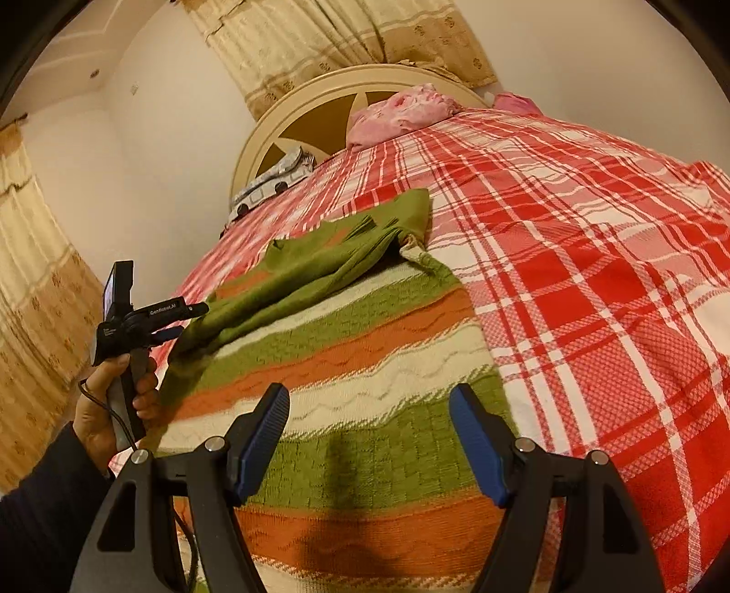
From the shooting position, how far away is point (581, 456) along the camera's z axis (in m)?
0.078

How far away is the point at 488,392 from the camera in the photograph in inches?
4.58

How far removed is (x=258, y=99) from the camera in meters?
1.294

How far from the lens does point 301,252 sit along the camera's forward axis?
41.0 centimetres

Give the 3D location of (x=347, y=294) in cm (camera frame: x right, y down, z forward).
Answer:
(-1.7, -1.7, 24.9)

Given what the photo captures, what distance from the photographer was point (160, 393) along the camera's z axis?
11.85 inches

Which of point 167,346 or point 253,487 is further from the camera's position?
point 167,346

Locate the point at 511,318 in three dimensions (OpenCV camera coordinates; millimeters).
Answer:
(85, 3, 149)

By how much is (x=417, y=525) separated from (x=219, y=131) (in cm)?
218.9

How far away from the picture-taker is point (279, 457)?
0.478ft

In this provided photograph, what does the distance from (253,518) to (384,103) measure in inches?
62.32

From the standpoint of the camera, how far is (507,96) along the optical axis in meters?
1.056

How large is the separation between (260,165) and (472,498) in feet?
6.535

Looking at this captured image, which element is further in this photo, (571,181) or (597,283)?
(571,181)

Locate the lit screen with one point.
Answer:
[110, 294]

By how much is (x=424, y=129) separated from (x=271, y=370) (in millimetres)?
1165

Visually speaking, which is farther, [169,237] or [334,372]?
[169,237]

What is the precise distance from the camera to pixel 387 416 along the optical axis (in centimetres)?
13.5
